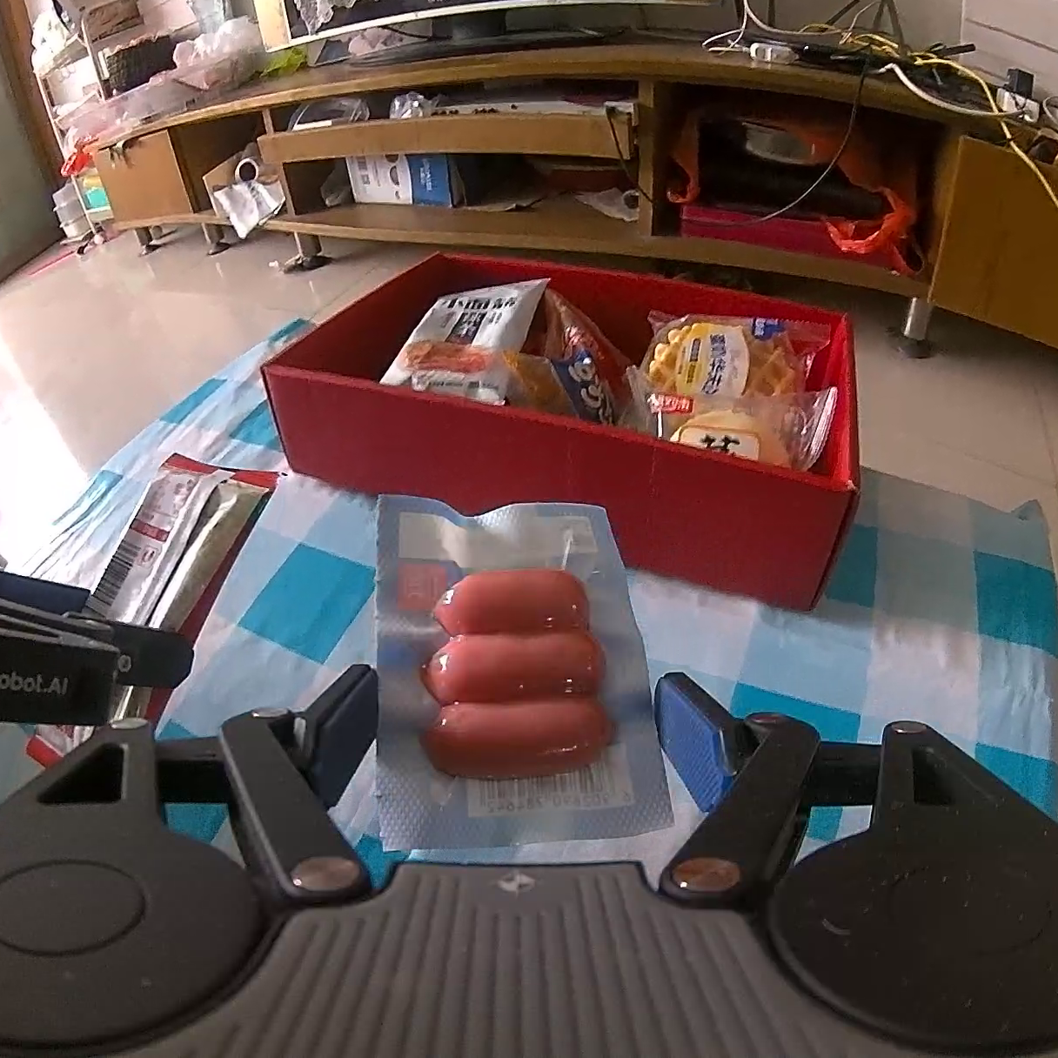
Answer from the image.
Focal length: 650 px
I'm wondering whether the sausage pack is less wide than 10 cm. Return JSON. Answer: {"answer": true}
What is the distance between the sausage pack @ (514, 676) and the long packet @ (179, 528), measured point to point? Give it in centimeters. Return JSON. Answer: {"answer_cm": 14.1}
